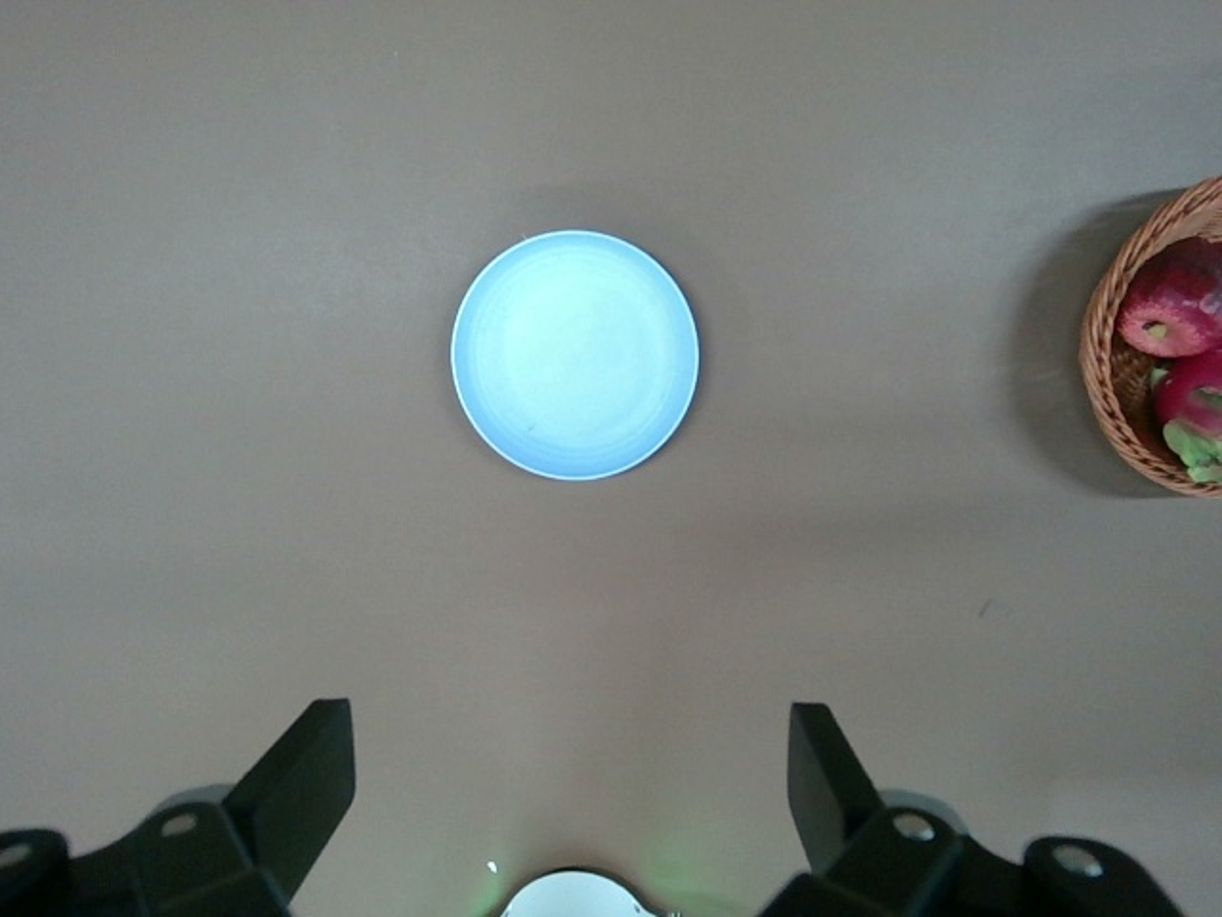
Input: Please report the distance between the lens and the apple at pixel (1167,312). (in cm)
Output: 50.8 centimetres
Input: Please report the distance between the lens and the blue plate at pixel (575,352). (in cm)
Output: 60.9 centimetres
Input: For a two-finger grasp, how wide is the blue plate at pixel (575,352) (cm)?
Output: 19.9 centimetres
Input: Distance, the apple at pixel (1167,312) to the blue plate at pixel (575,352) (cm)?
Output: 42.7 centimetres
